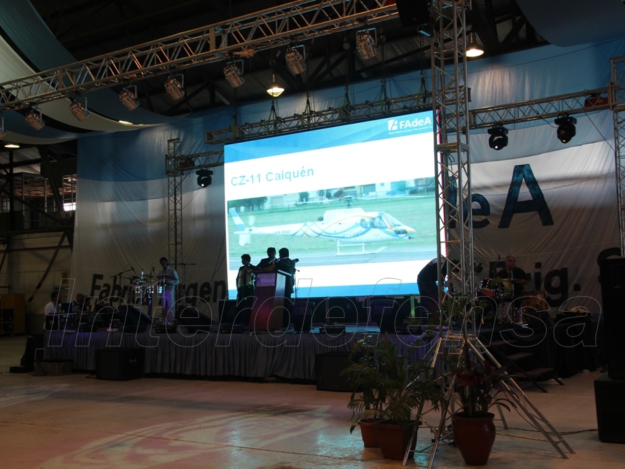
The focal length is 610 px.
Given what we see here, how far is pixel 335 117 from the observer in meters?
12.7

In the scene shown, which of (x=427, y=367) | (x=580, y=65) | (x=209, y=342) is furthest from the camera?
(x=580, y=65)

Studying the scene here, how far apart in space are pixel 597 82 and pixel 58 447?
9.92m

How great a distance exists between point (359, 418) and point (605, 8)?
696 cm

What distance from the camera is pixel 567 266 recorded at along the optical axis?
10.3 m

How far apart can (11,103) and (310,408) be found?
623 cm

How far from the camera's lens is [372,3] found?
11870 millimetres

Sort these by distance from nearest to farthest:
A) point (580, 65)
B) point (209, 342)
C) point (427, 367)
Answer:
point (427, 367) < point (209, 342) < point (580, 65)

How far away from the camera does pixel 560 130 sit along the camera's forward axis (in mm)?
10090

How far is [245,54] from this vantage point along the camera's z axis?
7.31m

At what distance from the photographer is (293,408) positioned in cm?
629

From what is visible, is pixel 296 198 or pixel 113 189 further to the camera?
pixel 113 189

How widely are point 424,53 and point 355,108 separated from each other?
2798 mm

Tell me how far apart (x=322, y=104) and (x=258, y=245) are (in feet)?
10.7

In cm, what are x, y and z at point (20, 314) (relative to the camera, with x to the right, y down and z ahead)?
(-968, 264, 2022)

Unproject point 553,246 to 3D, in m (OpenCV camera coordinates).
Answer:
(4.17, 0.21, 10.54)

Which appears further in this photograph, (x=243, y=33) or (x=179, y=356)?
(x=243, y=33)

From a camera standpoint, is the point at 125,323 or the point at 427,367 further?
the point at 125,323

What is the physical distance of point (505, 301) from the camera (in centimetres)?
924

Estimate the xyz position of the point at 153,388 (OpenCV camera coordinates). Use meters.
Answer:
(-2.10, 2.03, 8.03)

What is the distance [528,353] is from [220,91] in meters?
10.2

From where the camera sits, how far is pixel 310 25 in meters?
6.71

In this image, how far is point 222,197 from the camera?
13799mm
